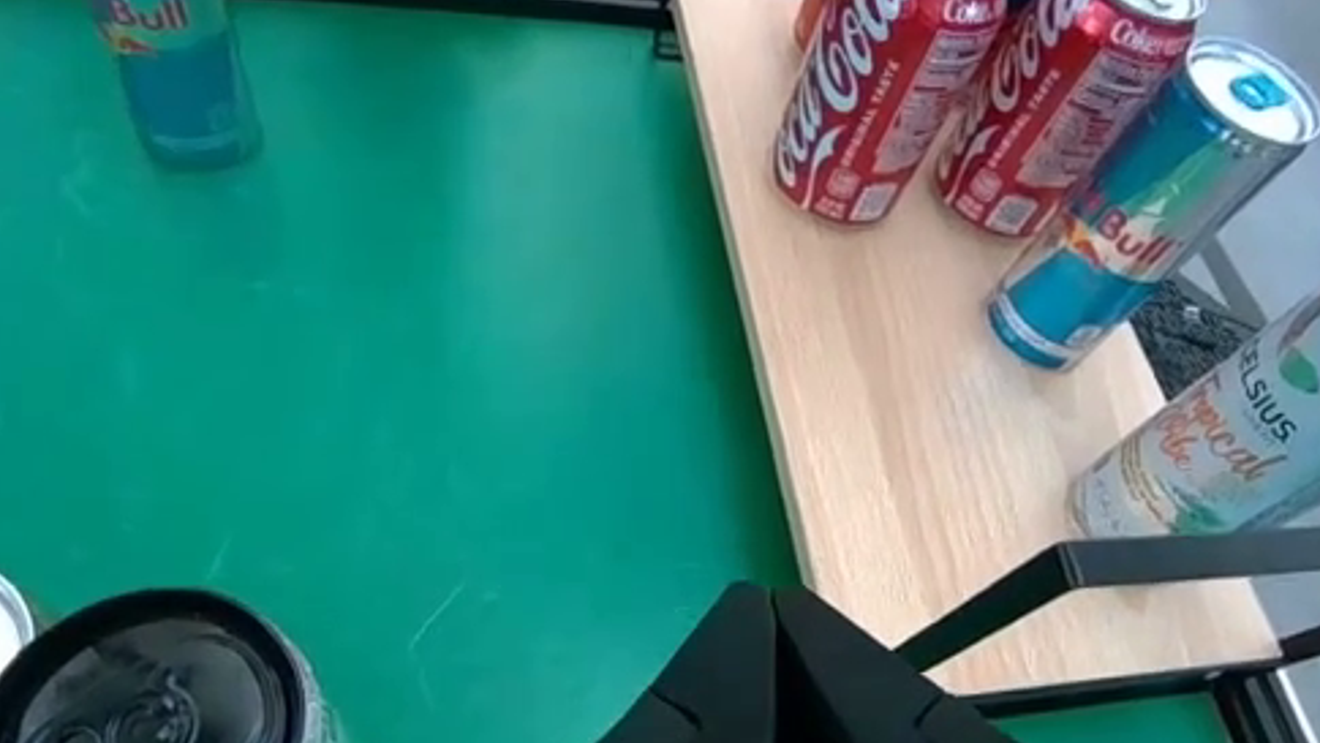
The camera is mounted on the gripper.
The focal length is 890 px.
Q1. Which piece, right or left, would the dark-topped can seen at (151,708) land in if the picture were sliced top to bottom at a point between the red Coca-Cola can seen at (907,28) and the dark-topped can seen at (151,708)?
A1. left

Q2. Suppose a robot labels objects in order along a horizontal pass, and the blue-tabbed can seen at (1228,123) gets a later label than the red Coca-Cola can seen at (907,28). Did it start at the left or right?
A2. left

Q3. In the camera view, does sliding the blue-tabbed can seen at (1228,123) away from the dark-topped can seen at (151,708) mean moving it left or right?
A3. right

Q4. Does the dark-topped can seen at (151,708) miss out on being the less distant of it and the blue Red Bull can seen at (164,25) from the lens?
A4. no

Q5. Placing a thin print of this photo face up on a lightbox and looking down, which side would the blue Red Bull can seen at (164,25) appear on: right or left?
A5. left

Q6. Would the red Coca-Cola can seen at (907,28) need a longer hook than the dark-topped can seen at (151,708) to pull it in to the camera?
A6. yes

